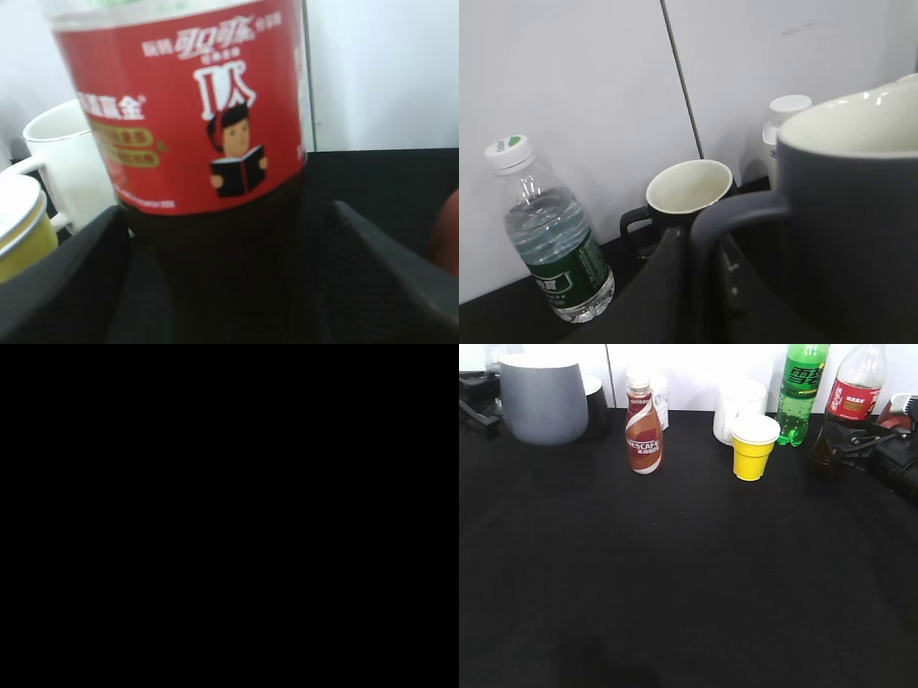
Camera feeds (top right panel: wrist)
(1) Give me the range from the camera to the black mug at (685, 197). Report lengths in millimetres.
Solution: ~353 millimetres
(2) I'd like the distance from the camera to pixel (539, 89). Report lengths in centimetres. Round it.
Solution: ~32 centimetres
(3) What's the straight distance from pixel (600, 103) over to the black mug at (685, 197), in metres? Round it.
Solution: ~0.12 metres
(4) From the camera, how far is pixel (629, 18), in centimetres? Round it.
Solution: ~33 centimetres
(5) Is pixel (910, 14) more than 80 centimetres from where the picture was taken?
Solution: nope
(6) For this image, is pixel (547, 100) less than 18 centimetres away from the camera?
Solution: nope
